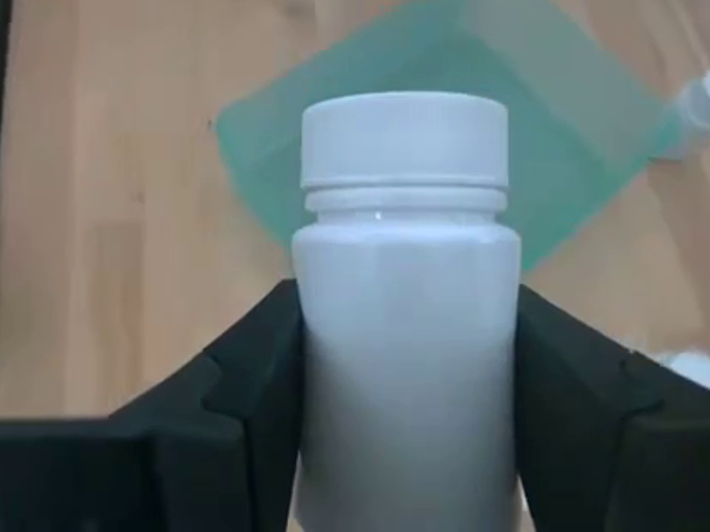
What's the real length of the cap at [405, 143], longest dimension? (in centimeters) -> 3.3 centimeters.
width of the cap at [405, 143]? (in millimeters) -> I'd put it at 14 millimeters.
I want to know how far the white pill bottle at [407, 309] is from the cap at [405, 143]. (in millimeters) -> Roughly 24 millimeters in a straight line.
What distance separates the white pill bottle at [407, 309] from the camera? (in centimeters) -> 8.1 centimeters from the camera.
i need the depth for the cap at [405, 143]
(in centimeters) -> Somewhere near 8.4 centimeters.
